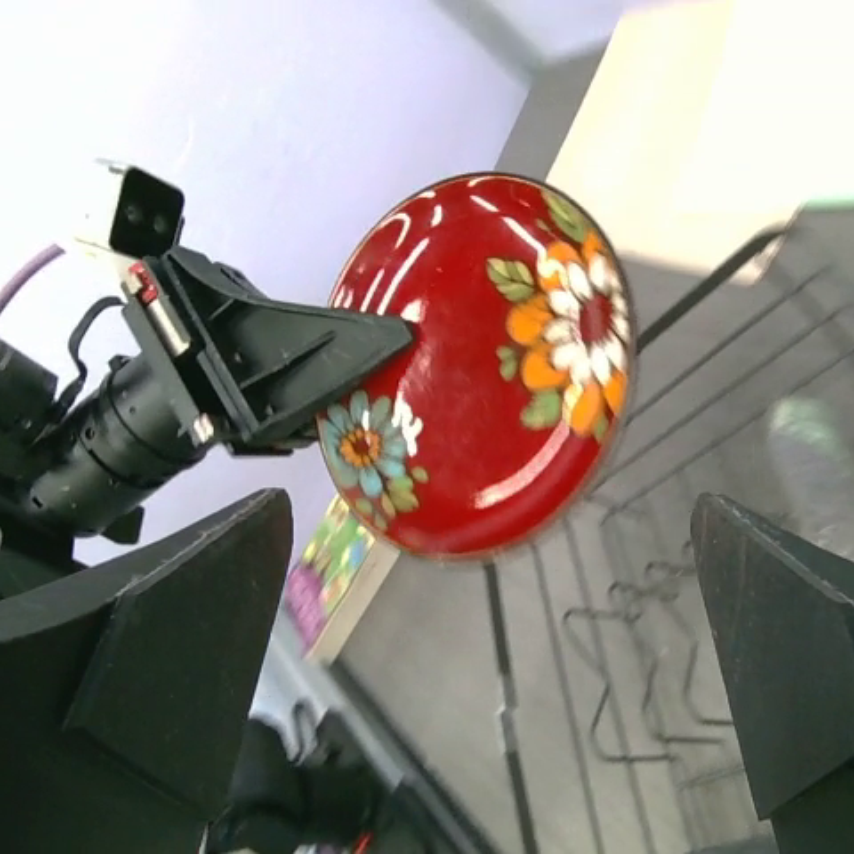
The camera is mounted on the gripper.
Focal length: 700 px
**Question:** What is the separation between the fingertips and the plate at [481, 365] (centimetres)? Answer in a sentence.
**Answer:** The distance from the fingertips to the plate at [481, 365] is 13.5 cm.

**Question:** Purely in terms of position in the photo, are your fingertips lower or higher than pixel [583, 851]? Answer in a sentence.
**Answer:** In the photo, the fingertips appear higher than pixel [583, 851].

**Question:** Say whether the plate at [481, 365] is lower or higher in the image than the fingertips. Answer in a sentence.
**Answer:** The plate at [481, 365] is higher in the image.

